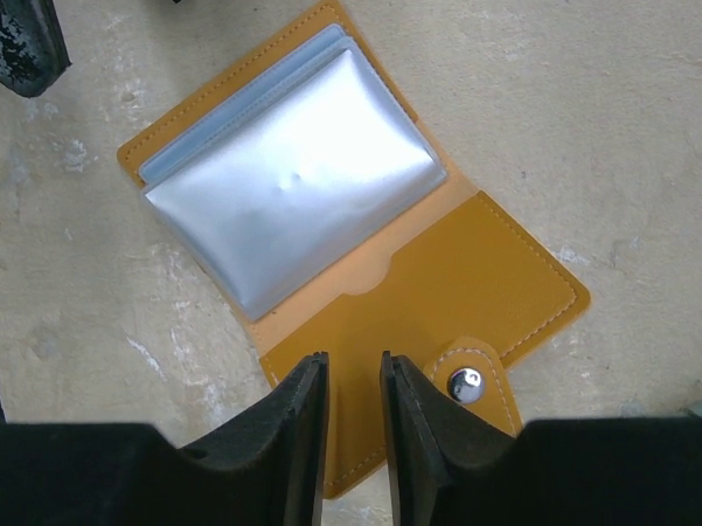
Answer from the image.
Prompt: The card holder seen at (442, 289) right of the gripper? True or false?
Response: true

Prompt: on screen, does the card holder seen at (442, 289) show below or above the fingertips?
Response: above

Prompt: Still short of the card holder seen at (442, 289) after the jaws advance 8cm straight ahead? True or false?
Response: false

